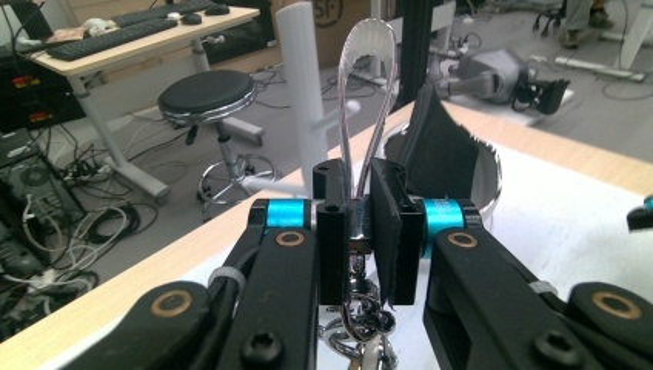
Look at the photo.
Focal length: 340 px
Distance of point x=102, y=170 from the lens? [metres] A rough figure will do. Return JSON.
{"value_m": 1.6}
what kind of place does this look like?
a cluttered lab or workshop
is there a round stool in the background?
yes, a black one
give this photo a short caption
robot gripper holding a shiny looped object
